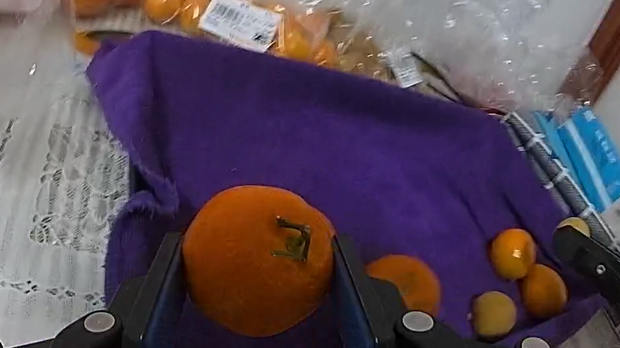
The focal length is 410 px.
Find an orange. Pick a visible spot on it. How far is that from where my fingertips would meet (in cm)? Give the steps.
Where the fingertips would meet: at (256, 246), depth ≈ 13.1 cm
Orange: at (258, 274), depth ≈ 10.1 cm
Forward = object depth - fingertip depth = 10.1 - 13.1 = -3.0 cm
Right of the fingertips ≈ 0.0 cm
Down from the fingertips ≈ 0.0 cm
Straight-line distance = √(forward² + right² + down²) = √((-3.0)² + 0.0² + 0.0²) = 3.0 cm
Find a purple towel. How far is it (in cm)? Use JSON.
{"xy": [416, 175], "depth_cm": 28.3}
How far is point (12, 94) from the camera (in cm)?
20.1
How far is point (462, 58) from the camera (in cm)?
42.5
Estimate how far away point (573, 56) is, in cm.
54.9
